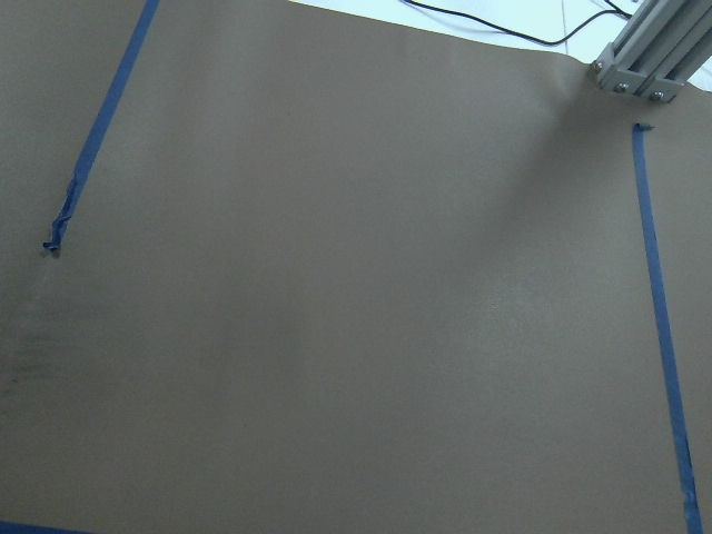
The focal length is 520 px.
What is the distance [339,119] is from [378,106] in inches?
1.35

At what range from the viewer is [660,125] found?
43.2cm

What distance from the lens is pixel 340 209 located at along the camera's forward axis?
1.155 ft

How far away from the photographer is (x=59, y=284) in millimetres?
301

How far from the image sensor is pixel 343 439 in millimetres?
290

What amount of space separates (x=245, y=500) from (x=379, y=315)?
0.424 feet

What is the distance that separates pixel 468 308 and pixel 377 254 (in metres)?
0.069

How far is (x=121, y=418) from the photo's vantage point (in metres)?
0.277

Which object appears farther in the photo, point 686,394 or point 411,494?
point 686,394

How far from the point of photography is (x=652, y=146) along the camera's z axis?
1.384 feet

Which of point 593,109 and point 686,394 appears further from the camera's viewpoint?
point 593,109

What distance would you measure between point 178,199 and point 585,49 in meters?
0.530

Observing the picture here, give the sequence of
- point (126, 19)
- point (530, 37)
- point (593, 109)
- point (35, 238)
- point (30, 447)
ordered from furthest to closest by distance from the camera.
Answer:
point (530, 37) → point (593, 109) → point (126, 19) → point (35, 238) → point (30, 447)

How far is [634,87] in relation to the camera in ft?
1.404

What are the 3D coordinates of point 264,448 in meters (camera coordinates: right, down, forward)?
(-0.050, 0.097, 0.281)

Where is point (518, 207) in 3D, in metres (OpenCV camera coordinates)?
(0.118, -0.045, 0.376)

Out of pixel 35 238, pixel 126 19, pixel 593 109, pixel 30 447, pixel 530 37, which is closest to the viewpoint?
pixel 30 447

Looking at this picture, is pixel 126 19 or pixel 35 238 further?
pixel 126 19

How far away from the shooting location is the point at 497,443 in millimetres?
302

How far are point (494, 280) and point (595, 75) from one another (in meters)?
0.225

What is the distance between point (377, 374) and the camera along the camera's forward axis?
1.013 feet

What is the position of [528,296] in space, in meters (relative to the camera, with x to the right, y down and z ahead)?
(0.115, 0.018, 0.347)

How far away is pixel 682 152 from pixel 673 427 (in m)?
0.231
